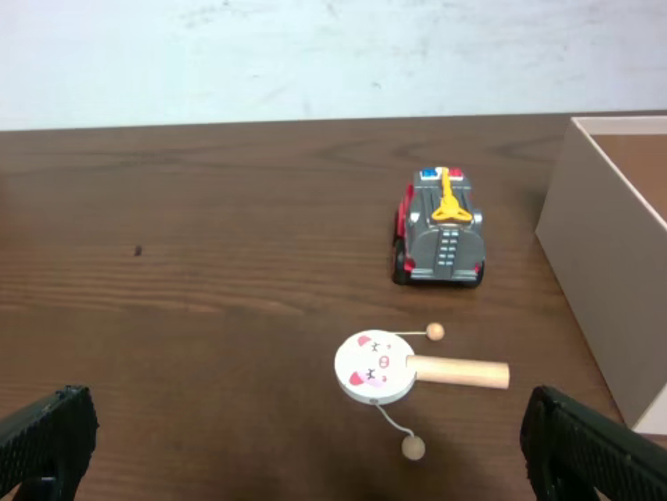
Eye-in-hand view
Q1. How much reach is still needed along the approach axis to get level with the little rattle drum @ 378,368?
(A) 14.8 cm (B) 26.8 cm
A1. (A)

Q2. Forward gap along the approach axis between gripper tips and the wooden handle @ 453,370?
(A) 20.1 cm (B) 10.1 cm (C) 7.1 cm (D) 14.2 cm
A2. (D)

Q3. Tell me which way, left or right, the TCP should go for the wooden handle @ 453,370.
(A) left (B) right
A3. (B)

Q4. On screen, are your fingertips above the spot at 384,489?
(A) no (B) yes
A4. (B)

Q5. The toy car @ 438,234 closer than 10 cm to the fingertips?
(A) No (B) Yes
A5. (A)

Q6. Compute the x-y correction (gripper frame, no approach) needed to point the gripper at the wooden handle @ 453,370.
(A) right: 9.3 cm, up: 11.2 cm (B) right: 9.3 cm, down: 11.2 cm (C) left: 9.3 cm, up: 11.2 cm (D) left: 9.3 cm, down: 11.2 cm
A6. (B)

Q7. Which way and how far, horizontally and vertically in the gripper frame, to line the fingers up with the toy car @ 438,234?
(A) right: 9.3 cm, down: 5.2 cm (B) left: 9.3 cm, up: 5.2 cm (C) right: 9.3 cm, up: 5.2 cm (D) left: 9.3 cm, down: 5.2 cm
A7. (A)

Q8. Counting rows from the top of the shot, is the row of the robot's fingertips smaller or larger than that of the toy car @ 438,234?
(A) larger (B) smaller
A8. (A)

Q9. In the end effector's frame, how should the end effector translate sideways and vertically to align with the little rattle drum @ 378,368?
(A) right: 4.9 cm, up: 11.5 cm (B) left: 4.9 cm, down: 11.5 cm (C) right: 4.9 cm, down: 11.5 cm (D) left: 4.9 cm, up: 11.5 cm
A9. (C)

